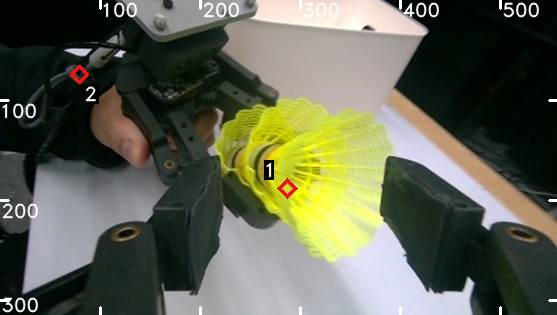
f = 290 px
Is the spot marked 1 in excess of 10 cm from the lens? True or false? True.
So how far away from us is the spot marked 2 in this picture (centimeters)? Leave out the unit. 20.6
